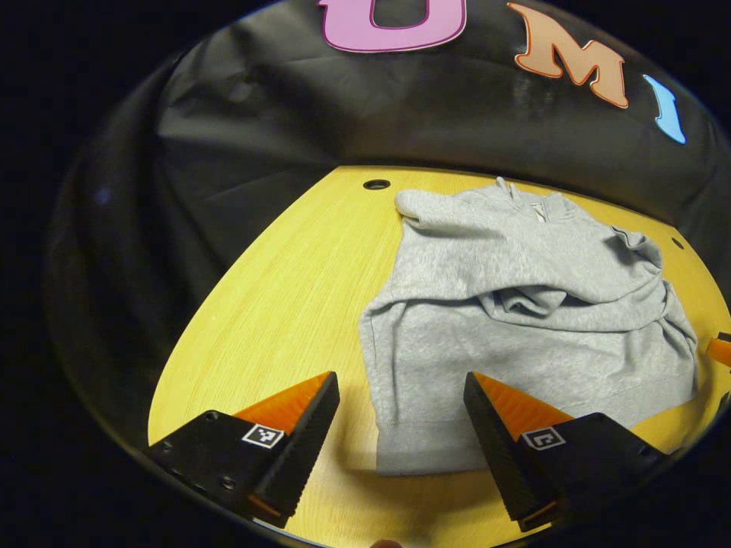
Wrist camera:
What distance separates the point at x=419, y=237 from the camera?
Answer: 271 mm
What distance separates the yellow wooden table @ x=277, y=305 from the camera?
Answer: 240 mm
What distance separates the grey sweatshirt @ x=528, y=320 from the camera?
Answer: 174 mm
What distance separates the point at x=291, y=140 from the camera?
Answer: 443 mm
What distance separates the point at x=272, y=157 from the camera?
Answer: 467 mm
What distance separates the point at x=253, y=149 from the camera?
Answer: 438 mm
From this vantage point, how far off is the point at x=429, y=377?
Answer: 162 mm
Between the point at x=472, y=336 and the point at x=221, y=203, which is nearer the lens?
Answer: the point at x=472, y=336
